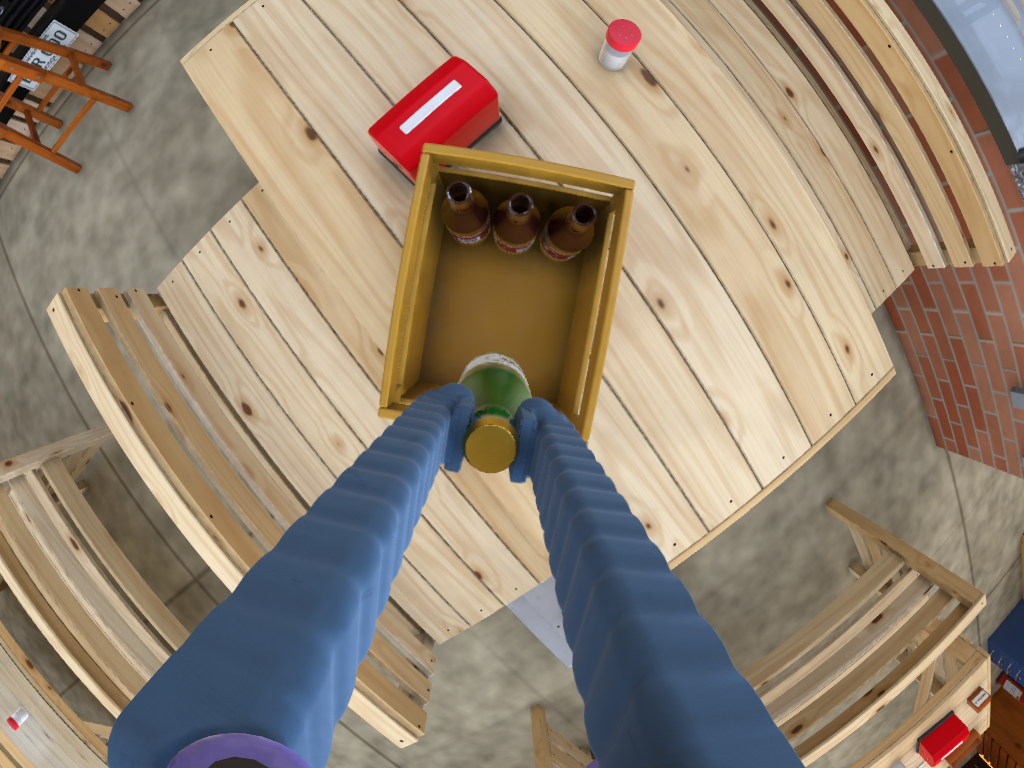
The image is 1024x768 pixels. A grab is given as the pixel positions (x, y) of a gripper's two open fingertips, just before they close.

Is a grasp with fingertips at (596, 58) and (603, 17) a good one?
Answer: No

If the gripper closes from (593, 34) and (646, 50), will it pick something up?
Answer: Yes

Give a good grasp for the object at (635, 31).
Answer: [[599, 33], [641, 52]]

